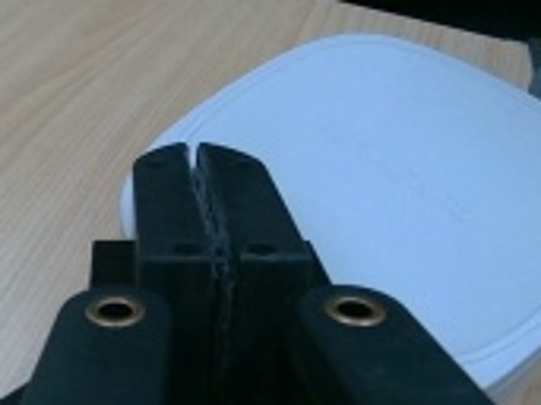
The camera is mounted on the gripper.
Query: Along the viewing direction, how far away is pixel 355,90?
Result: 6 in.
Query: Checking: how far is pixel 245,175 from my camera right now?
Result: 4 in.
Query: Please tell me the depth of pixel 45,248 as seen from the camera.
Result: 10 in.
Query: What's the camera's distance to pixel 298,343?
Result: 3 in.
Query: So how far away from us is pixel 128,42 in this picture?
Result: 14 in.
